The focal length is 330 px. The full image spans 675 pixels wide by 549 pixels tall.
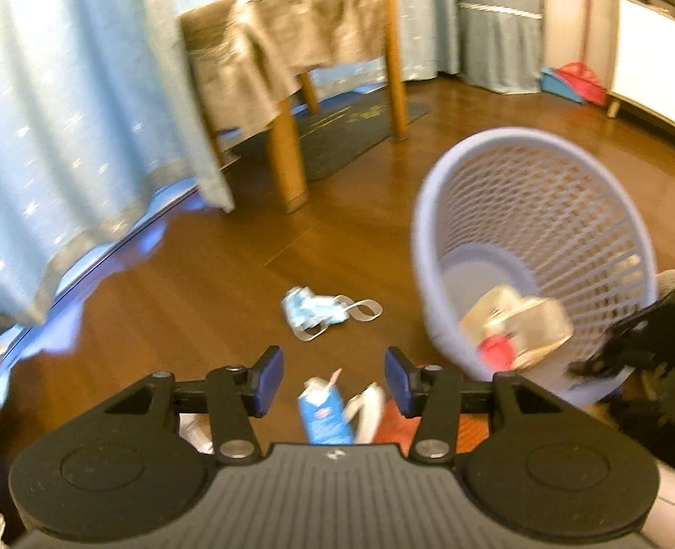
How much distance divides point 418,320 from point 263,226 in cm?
35.7

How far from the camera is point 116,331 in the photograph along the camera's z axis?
0.502 meters

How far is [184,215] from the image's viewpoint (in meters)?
0.716

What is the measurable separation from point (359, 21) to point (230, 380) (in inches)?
25.43

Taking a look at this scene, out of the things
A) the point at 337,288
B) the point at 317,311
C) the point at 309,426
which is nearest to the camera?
the point at 309,426

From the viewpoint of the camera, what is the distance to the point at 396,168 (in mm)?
728

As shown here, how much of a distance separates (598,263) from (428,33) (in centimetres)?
123.5

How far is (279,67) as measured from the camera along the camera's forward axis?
0.383 m

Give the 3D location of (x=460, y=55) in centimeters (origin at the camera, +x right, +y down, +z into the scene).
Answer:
(53.6, -95.2, 114.8)

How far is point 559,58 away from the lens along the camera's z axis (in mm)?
1053

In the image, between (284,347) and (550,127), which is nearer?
(284,347)

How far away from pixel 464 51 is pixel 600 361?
1399 mm

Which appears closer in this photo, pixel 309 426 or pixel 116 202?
pixel 309 426

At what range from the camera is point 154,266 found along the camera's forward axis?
0.607 meters

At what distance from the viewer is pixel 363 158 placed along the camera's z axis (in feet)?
2.543

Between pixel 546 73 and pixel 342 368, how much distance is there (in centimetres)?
153.5

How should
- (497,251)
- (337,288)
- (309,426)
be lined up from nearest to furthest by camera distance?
1. (309,426)
2. (497,251)
3. (337,288)

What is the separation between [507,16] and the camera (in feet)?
2.868

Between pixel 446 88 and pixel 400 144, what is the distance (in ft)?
1.978

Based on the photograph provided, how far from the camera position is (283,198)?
638mm

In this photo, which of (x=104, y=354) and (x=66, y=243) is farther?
(x=66, y=243)

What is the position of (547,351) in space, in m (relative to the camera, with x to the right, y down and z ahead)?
(0.195, 0.071, 0.258)

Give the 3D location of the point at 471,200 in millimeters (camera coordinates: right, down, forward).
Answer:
(135, -74, 312)
